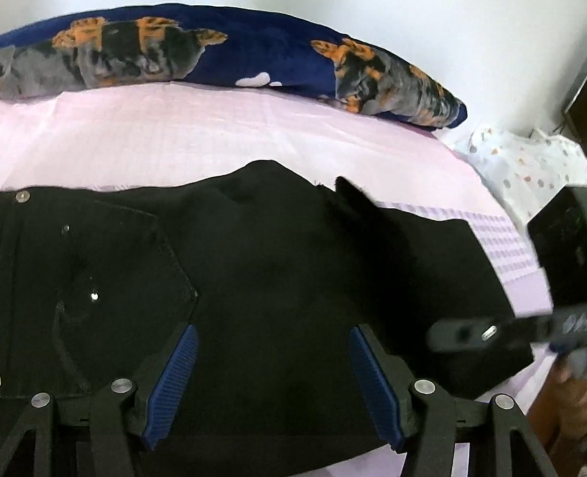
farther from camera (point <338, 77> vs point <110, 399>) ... point <338, 77>
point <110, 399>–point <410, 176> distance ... 0.451 m
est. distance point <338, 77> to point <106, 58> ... 0.349 m
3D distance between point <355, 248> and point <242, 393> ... 0.152 m
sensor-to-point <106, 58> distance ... 0.268 m
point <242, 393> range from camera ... 0.149 m
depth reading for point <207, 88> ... 0.369 m
